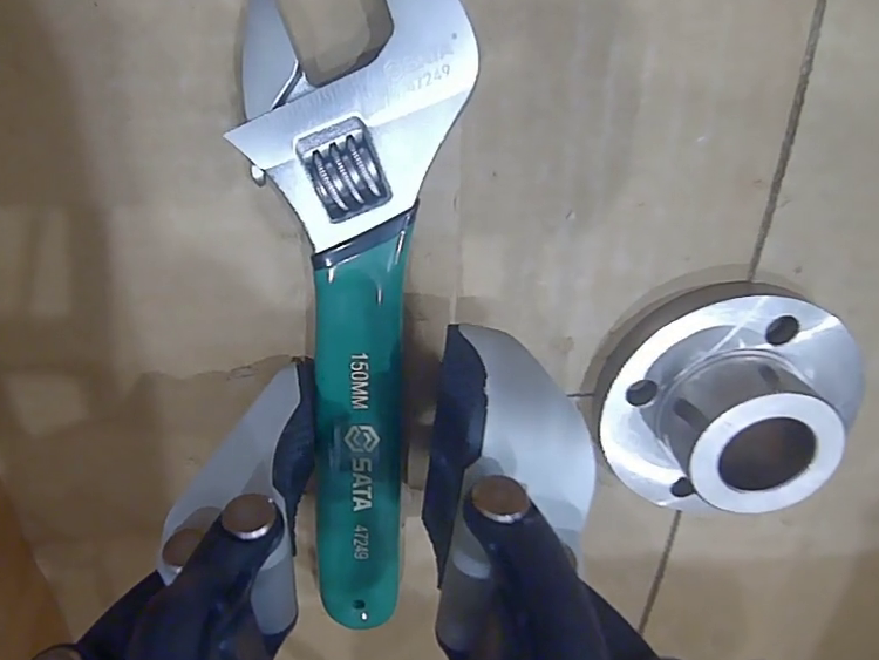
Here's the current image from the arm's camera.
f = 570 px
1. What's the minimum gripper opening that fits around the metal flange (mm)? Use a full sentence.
Measured across, the metal flange comes to 55 millimetres.
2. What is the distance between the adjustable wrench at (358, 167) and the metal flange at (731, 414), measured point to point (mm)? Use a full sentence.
The real-world distance between the adjustable wrench and the metal flange is approximately 82 millimetres.
